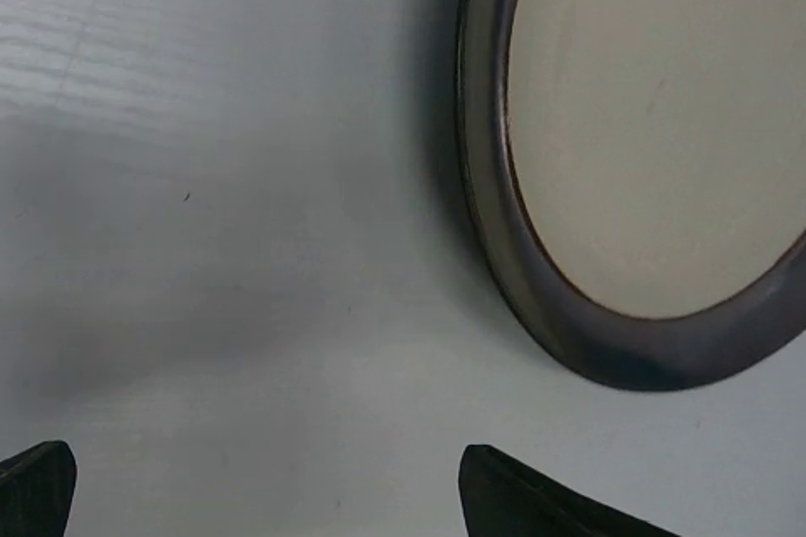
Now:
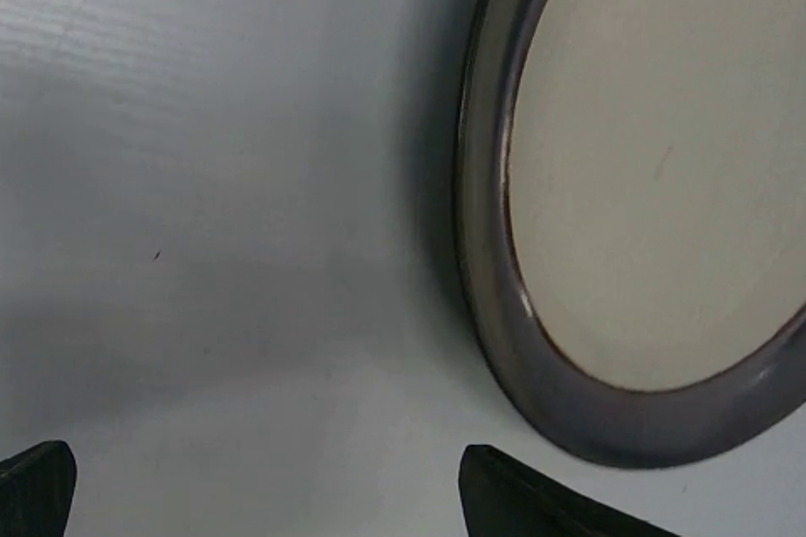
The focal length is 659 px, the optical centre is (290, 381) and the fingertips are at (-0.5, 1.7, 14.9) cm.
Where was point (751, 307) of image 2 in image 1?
[754, 234]
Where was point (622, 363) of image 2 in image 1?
[634, 294]
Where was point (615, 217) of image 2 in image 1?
[612, 156]
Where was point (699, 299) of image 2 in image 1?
[702, 230]
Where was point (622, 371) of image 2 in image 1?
[634, 304]
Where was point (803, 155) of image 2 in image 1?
[794, 84]
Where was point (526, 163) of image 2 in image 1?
[524, 105]
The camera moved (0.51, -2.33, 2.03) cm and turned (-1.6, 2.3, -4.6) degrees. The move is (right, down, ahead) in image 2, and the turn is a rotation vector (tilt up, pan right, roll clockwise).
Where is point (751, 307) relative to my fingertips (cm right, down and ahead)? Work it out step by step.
Match in image 1: (754, 234)
Lens distortion: small
Corrected for the turn = (754, 234) rotated by (1.6, -2.3, 4.6) degrees = (729, 255)
Shift in y = 255 - 307 = -52 px
Pixels from centre = 255 - 381 = -126 px
Depth = (focal length · move down - pixels from centre · move ahead) / shift = (659 · (-2.33) - (-126) · 2.03) / (-52) = (-1535.47 - (-255.78)) / (-52) = -1279.69 / (-52) = 24.6 cm
Right of the camera ≈ 17.5 cm
Down from the camera ≈ -2.8 cm
Offset = (right, down, depth) - fingertips = (17.5, -2.8, 24.6) - (-0.5, 1.7, 14.9) = (18.0, -4.5, 9.7) cm
Is that point where the fingertips would close? no
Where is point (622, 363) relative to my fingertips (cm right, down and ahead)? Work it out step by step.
Match in image 1: (634, 294)
Lens distortion: small
Corrected for the turn = (634, 294) rotated by (1.6, -2.3, 4.6) degrees = (609, 304)
Shift in y = 304 - 363 = -59 px
Pixels from centre = 304 - 381 = -77 px
Depth = (focal length · move down - pixels from centre · move ahead) / shift = (659 · (-2.33) - (-77) · 2.03) / (-59) = (-1535.47 - (-156.31)) / (-59) = -1379.16 / (-59) = 23.4 cm
Right of the camera = (x - centre x) · depth / focal length = (622 - 290) · 23.4 / 659 = 11.8 cm
Down from the camera = (y - centre y) · depth / focal length = (363 - 381) · 23.4 / 659 = -0.6 cm
Offset = (right, down, depth) - fingertips = (11.8, -0.6, 23.4) - (-0.5, 1.7, 14.9) = (12.3, -2.3, 8.5) cm
Is that point where the fingertips would close? no
